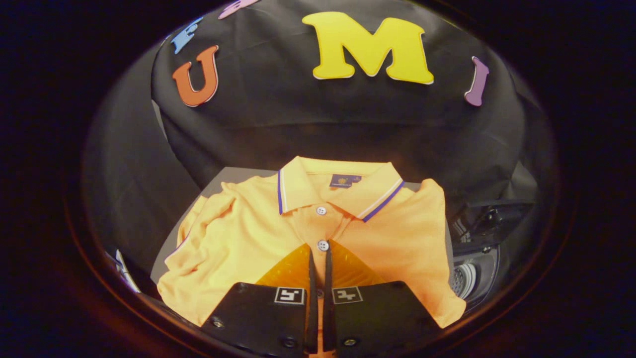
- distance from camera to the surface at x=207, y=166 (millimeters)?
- 663 millimeters
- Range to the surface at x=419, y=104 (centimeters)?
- 39.2 centimeters
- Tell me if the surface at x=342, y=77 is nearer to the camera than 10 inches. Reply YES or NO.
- NO
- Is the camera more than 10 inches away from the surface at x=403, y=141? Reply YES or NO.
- YES
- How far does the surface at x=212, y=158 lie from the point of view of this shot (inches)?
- 25.0 inches
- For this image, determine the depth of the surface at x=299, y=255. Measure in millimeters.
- 115 millimeters
